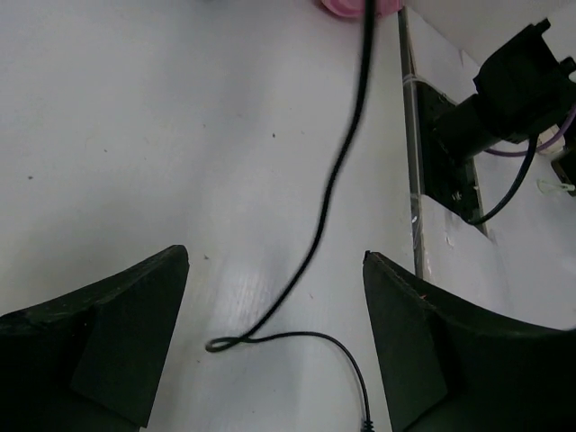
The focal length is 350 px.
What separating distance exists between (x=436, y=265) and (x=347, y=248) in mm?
108

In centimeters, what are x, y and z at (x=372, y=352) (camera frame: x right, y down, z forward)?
(6.1, 9.7, 25.7)

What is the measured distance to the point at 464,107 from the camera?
0.399 meters

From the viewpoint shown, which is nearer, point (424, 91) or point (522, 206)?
point (424, 91)

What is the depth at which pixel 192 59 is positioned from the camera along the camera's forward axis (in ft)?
0.904

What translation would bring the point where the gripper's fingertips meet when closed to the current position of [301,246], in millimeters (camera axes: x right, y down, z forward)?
(16, 3, 111)

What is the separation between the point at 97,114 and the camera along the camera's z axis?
0.214 m

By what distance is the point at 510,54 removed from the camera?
0.342 meters

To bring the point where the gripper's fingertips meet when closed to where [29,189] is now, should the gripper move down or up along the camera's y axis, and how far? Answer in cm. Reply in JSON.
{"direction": "up", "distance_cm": 3.2}

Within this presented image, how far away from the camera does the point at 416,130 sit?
16.64 inches

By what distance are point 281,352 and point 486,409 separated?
16.8 cm

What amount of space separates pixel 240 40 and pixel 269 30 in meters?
0.048

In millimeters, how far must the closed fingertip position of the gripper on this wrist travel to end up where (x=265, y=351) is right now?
88

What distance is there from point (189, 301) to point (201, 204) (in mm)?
63

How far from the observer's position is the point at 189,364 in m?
0.185

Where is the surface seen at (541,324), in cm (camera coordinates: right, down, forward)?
(29.8, 12.4, 41.1)

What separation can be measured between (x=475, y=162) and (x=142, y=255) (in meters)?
0.467

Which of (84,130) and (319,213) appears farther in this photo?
(319,213)

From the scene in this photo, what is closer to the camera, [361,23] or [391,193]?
[391,193]

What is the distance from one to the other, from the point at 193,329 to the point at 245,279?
45 millimetres

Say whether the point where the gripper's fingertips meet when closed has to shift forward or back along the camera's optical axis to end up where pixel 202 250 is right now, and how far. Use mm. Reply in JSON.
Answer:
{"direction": "forward", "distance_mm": 66}

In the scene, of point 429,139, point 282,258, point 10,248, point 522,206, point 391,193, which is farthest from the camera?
point 522,206

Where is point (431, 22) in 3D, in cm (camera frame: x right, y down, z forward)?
(24.7, -33.7, 60.2)

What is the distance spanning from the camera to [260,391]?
200 mm

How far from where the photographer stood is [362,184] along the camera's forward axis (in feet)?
1.088

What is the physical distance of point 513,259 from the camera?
0.440m

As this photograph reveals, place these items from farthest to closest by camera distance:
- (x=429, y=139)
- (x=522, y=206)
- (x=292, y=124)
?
1. (x=522, y=206)
2. (x=429, y=139)
3. (x=292, y=124)
